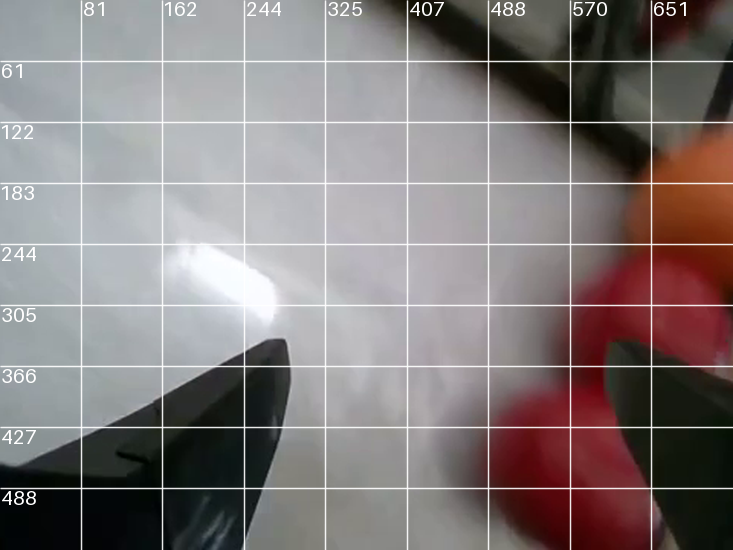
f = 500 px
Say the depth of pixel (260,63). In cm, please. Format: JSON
{"estimate_cm": 26.9}
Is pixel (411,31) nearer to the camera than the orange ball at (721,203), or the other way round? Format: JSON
{"estimate": "orange ball at (721,203)"}
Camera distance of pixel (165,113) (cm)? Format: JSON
{"estimate_cm": 25.0}
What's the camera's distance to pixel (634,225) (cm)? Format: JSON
{"estimate_cm": 25.6}
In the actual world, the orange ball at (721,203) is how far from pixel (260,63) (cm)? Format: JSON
{"estimate_cm": 24.0}
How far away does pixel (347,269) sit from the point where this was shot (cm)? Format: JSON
{"estimate_cm": 24.4}
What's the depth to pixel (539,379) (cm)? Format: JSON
{"estimate_cm": 24.5}
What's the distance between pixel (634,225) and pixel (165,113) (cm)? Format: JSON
{"estimate_cm": 24.8}
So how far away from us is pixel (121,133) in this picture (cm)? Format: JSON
{"estimate_cm": 24.3}
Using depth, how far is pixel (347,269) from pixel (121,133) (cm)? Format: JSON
{"estimate_cm": 12.6}
